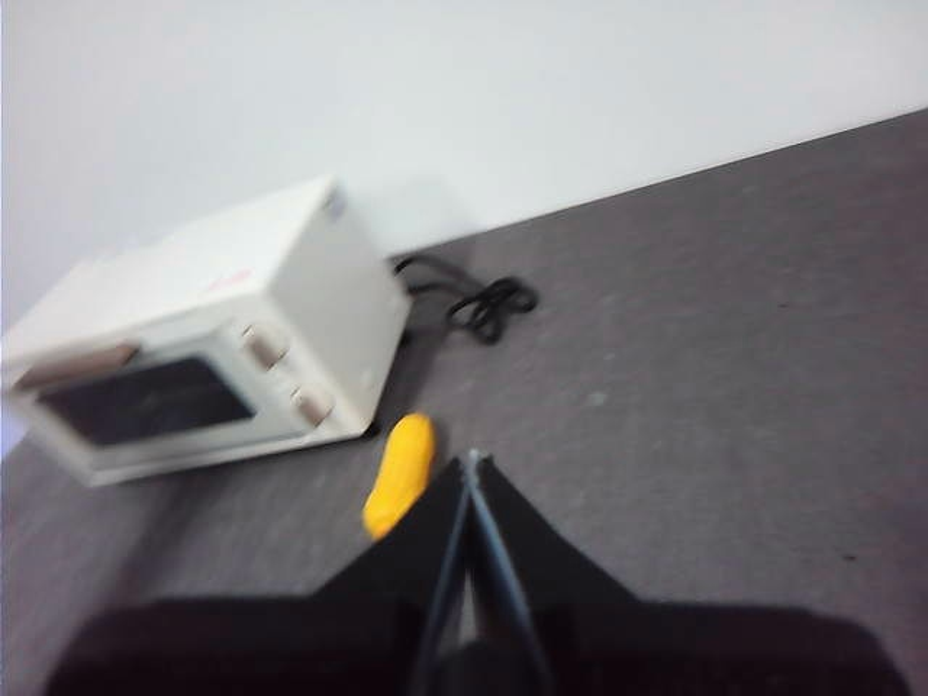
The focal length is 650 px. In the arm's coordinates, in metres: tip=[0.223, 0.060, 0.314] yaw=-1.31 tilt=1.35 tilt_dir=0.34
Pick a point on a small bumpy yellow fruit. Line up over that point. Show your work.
Small bumpy yellow fruit: at (399, 473)
Where the gripper would land: below the picture
Gap right in the picture ~ -0.157 m
Gap up in the picture ~ 0.289 m
Picture right, in the arm's axes = (cos(yaw), sin(yaw)) = (cos(-1.31), sin(-1.31)) = (0.258, -0.966)
Picture up, in the arm's axes = (-sin(yaw), cos(yaw)) = (0.966, 0.258)
Move = gap right * picture right + gap up * picture up = -0.157 * (0.258, -0.966) + 0.289 * (0.966, 0.258) = (0.239, 0.226) m
Target = tip + move = (0.223, 0.060) + (0.239, 0.226) = (0.462, 0.286) m
Length of the move = sqrt(0.239**2 + 0.226**2) = 0.329 m
Lined up before moving (within 0.02 m)? 0.329 >= 0.02, so no
